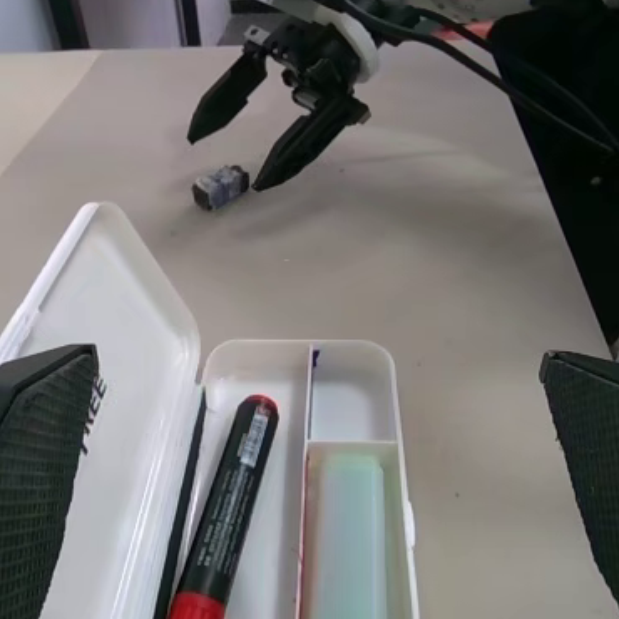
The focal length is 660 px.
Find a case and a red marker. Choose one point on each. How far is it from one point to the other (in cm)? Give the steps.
Case: pixel (101, 291), depth ≈ 24.5 cm
Red marker: pixel (198, 611), depth ≈ 23.0 cm
Offset across the image ≈ 11.9 cm
Depth offset = 24.5 - 23.0 = 1.5 cm
Total distance = sqrt(offset across the image^2 + depth offset^2) = sqrt(11.9^2 + 1.5^2) = 12.0 cm
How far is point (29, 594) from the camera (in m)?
0.075
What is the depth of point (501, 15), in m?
0.380
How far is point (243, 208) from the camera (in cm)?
44.9
